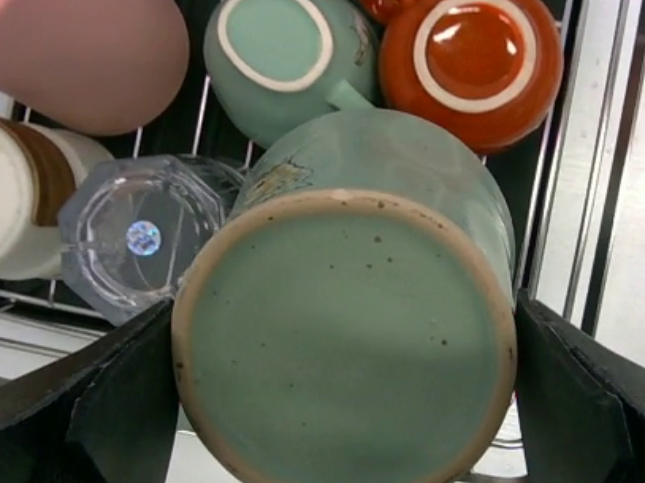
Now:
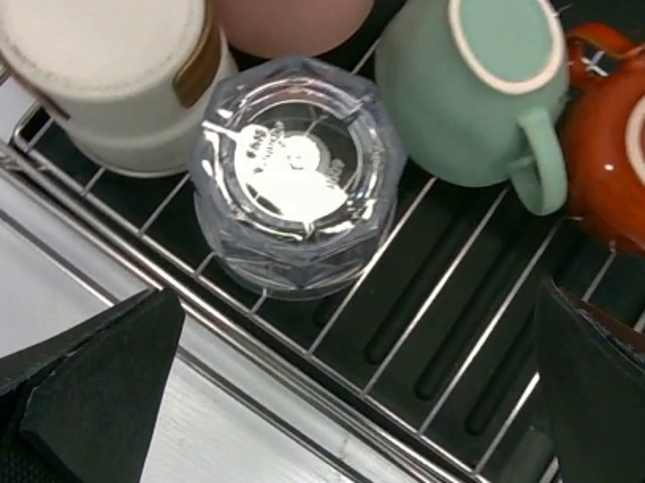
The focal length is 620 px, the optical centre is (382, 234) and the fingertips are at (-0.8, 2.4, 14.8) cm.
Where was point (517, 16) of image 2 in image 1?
[279, 21]
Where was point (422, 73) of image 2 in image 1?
[234, 97]
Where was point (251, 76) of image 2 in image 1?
[83, 193]
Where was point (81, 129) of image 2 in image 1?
[7, 275]
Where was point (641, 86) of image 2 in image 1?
[415, 19]
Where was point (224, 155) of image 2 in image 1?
[90, 264]
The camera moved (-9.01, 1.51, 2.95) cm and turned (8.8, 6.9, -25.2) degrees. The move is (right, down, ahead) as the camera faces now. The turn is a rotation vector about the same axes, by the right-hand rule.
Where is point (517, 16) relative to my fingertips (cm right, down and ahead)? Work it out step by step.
Same point in image 1: (279, 21)
Lens distortion: small
Corrected for the turn = (279, 21) rotated by (-8.8, -6.9, 25.2) degrees = (288, 79)
Shift in x = 288 - 517 = -229 px
Pixels from centre = 288 - 382 = -94 px
Depth = (focal length * move right - pixels from centre * move ahead) / shift = (620 * (-9.01) - (-94) * 2.95) / (-229) = (-5586.2 - (-277.3)) / (-229) = -5308.9 / (-229) = 23.2 cm
Right of the camera = (x - centre x) * depth / focal length = (517 - 382) * 23.2 / 620 = 5.1 cm
Down from the camera = (y - centre y) * depth / focal length = (16 - 234) * 23.2 / 620 = -8.2 cm
From the fingertips = (right, down, depth) - fingertips = (5.1, -8.2, 23.2) - (-0.8, 2.4, 14.8) = (5.9, -10.6, 8.4) cm
If I closed now, would that point be between the fingertips? no
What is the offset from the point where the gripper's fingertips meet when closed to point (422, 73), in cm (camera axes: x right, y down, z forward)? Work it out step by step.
Same point in image 1: (234, 97)
Lens distortion: small
Corrected for the turn = (234, 97) rotated by (-8.8, -6.9, 25.2) degrees = (213, 123)
Shift in x = 213 - 422 = -209 px
Pixels from centre = 213 - 382 = -169 px
Depth = (focal length * move right - pixels from centre * move ahead) / shift = (620 * (-9.01) - (-169) * 2.95) / (-209) = (-5586.2 - (-498.55)) / (-209) = -5087.65 / (-209) = 24.3 cm
Right of the camera = (x - centre x) * depth / focal length = (422 - 382) * 24.3 / 620 = 1.6 cm
Down from the camera = (y - centre y) * depth / focal length = (73 - 234) * 24.3 / 620 = -6.3 cm
From the fingertips = (right, down, depth) - fingertips = (1.6, -6.3, 24.3) - (-0.8, 2.4, 14.8) = (2.4, -8.7, 9.5) cm
If I closed now, would that point be between the fingertips? no
